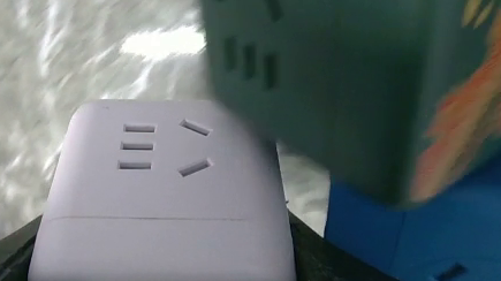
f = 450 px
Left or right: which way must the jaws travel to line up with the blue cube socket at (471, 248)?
Right
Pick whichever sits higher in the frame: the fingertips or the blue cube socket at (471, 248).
The fingertips
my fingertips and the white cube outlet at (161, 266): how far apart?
Approx. 2.4 inches
